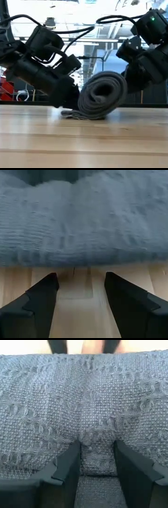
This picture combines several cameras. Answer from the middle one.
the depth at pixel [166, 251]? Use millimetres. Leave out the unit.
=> 96
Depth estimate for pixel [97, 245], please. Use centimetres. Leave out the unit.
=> 9.3
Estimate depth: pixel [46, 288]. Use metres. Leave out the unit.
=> 0.076
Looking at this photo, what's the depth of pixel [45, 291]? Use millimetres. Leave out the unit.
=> 72
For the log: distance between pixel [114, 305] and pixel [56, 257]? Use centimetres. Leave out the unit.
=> 4.5
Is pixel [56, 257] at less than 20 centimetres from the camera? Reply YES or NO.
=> YES
